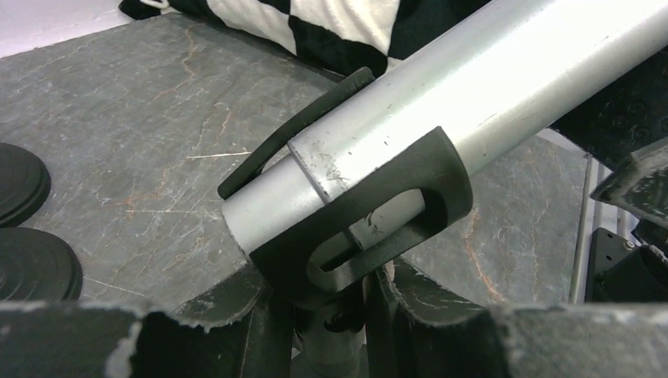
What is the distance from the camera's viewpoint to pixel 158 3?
2.015ft

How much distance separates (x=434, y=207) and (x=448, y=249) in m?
0.330

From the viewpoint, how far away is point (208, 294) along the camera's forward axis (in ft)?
0.272

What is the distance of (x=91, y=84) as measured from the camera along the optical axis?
0.462m

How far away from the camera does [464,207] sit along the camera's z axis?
0.081 meters

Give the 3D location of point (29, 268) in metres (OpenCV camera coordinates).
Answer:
(-0.223, 0.058, 0.274)

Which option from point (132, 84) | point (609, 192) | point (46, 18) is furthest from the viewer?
point (46, 18)

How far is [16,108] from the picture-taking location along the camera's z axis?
1.340ft

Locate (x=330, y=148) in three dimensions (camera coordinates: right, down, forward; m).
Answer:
(-0.001, -0.008, 0.078)

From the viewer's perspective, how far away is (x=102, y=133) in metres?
0.408

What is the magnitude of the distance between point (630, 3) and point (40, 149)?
1.533ft

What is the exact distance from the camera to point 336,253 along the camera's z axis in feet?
0.281

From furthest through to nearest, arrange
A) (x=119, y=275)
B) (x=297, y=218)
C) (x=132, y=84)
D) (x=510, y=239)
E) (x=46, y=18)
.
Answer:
(x=46, y=18)
(x=132, y=84)
(x=510, y=239)
(x=119, y=275)
(x=297, y=218)

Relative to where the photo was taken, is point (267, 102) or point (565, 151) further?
point (565, 151)

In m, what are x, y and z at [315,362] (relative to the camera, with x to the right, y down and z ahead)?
(-0.006, 0.055, 0.120)

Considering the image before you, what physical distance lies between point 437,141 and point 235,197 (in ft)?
0.144

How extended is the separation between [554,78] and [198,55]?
567mm

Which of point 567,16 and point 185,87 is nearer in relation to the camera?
point 567,16

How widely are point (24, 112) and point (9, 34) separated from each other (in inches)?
6.54

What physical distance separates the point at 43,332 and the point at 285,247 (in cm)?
4.7

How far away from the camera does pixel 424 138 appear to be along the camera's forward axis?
0.254 ft

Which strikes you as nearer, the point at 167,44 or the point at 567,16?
the point at 567,16

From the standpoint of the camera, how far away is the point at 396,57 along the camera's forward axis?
483 millimetres
